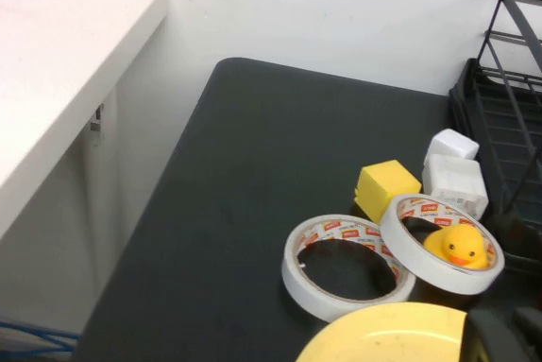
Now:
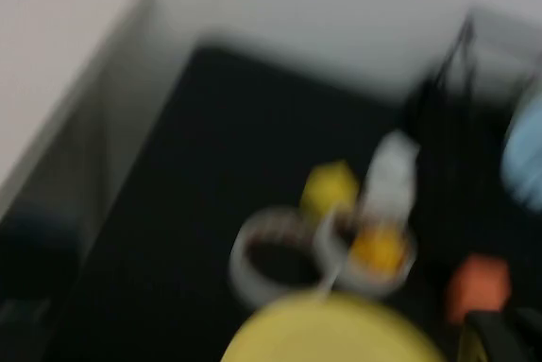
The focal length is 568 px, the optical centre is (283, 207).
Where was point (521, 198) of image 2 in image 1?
out of view
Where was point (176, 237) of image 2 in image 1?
[214, 255]
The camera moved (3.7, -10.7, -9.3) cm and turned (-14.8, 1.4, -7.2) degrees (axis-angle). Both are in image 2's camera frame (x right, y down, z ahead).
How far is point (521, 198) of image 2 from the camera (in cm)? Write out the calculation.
Match in image 1: out of view, so can't triangulate
Depth: about 61.8 cm
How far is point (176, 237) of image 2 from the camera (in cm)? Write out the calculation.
Match in image 1: (214, 255)
Lens distortion: small
With the camera's turn undone = (214, 255) rotated by (14.8, -1.4, 7.2) degrees = (203, 97)
Disparity in y = 97 - 237 = -140 px
Pixels from centre = 97 - 207 = -110 px
Depth = (focal length * move down - pixels from centre * move ahead) / disparity = (568 * (-10.7) - (-110) * (-9.3)) / (-140) = (-6077.6 - 1023) / (-140) = -7100.6 / (-140) = 50.7 cm
